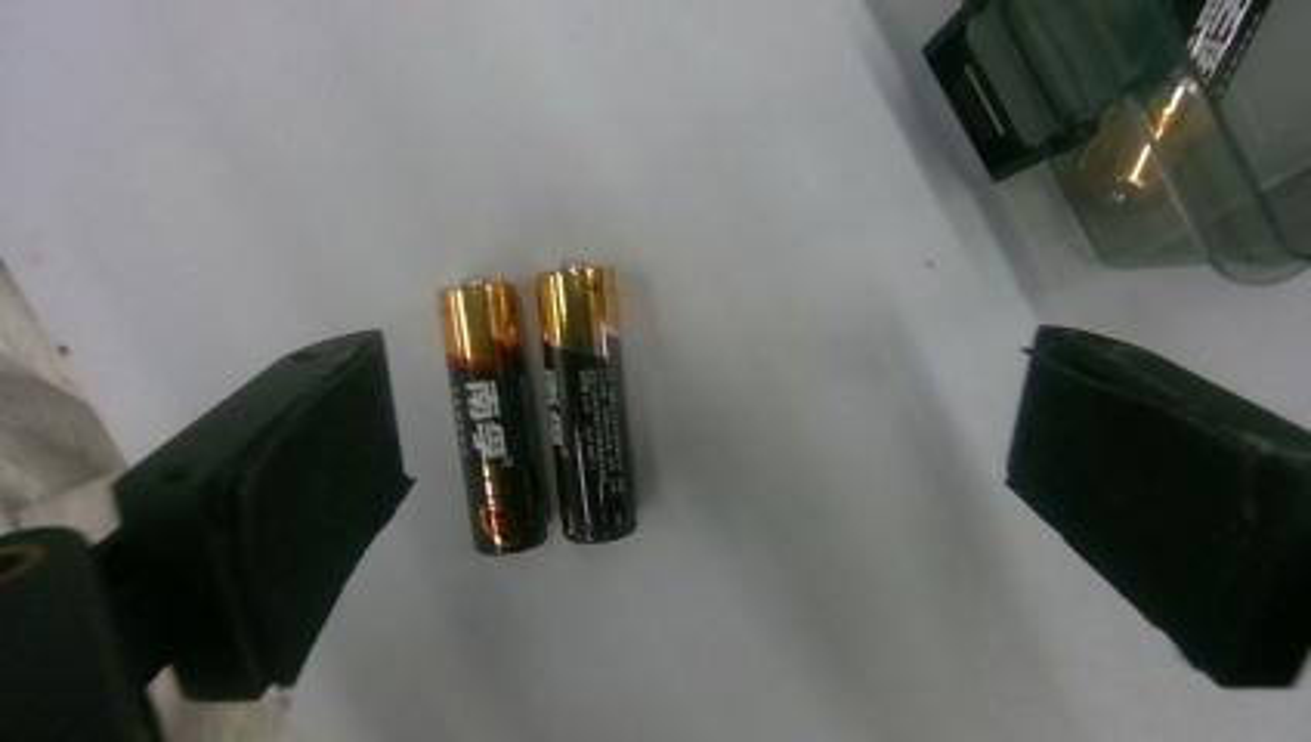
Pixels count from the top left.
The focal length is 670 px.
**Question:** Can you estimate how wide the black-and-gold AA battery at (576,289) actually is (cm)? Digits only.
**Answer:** 1.3

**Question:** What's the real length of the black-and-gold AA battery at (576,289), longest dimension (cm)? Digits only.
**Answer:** 5.0

